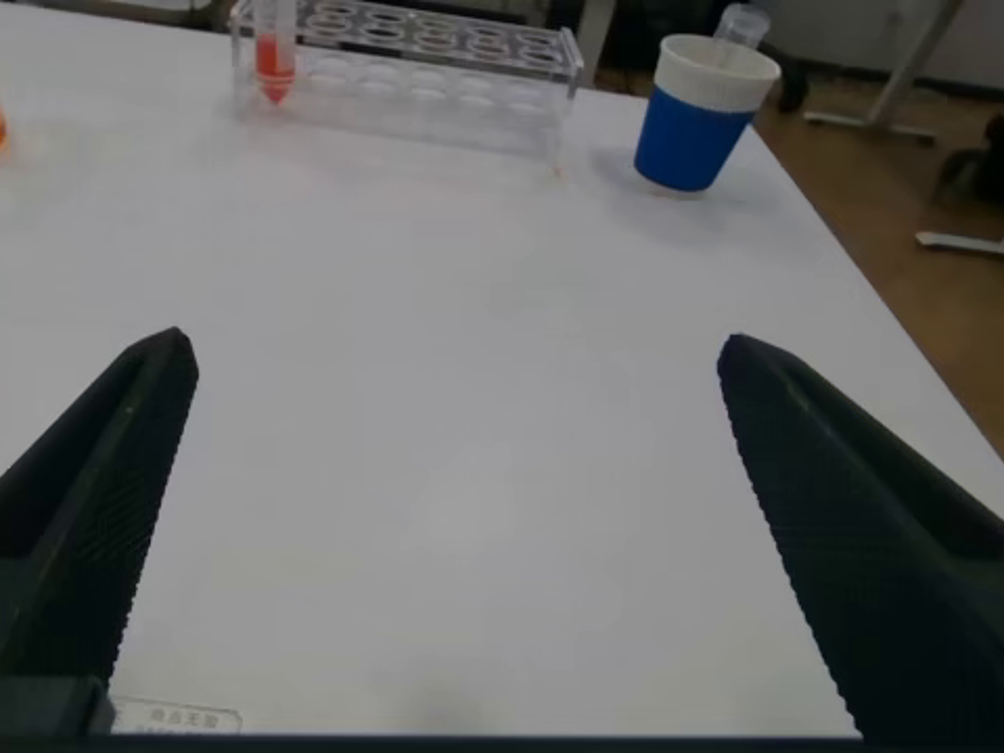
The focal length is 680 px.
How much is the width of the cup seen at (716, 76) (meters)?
About 0.064 m
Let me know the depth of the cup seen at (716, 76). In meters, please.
About 0.420 m
